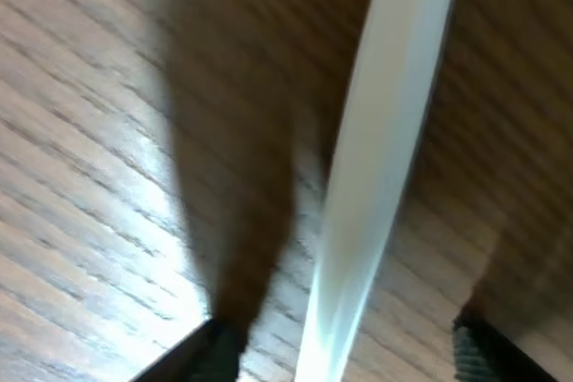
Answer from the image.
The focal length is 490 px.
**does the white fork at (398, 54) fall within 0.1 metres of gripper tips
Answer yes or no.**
yes

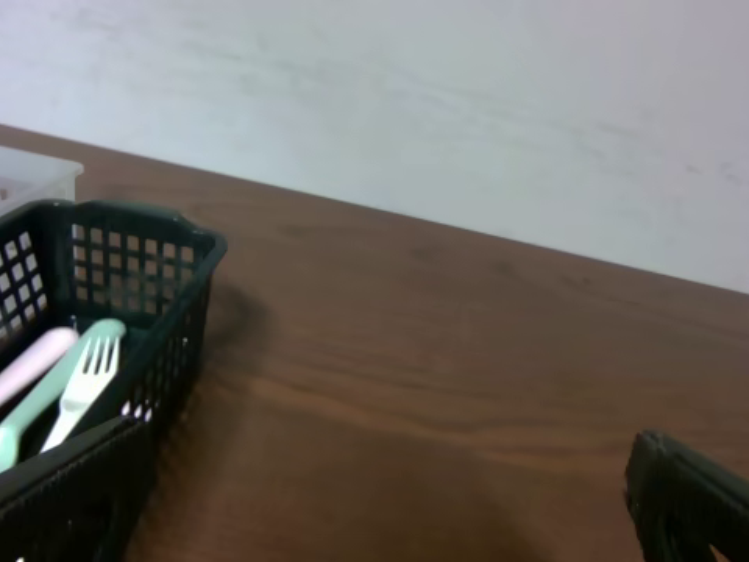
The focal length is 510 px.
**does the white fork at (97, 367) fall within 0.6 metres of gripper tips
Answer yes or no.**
yes

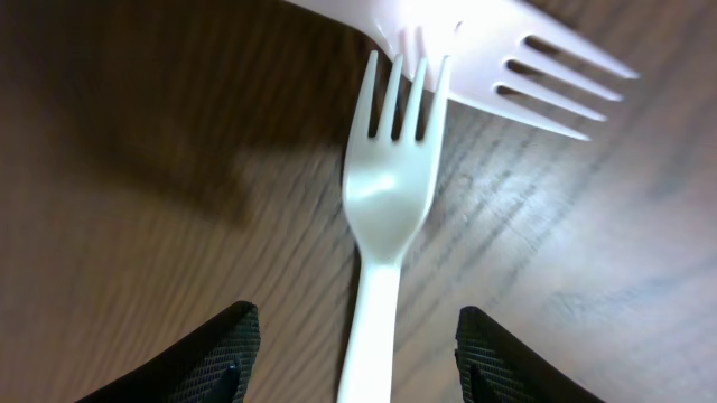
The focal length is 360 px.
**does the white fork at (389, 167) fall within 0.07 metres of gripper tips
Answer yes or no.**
yes

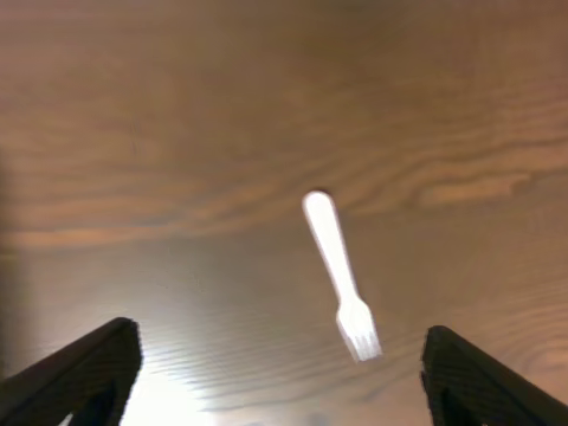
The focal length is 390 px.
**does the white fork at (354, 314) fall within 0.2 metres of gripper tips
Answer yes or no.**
no

